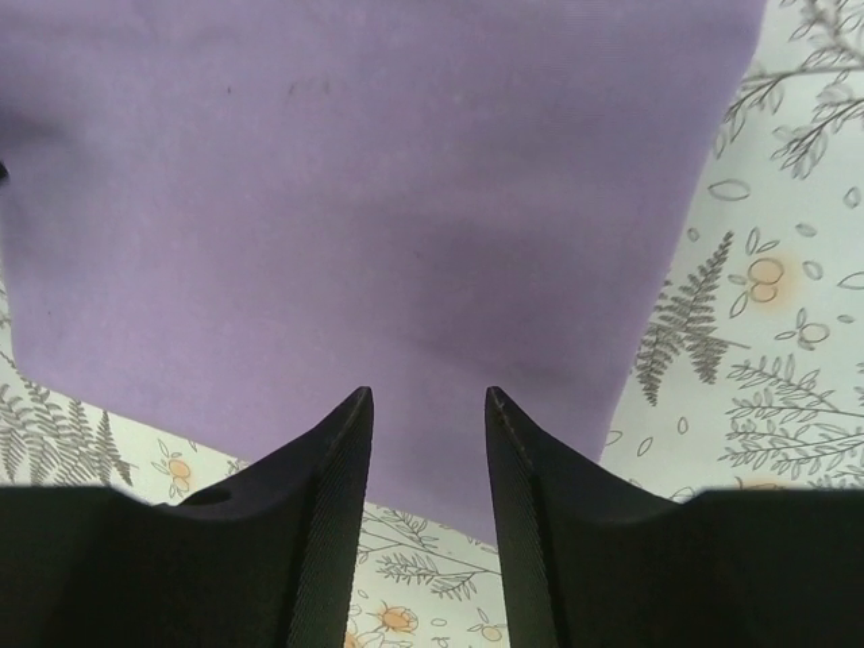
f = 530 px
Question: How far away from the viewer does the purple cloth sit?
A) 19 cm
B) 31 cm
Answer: A)

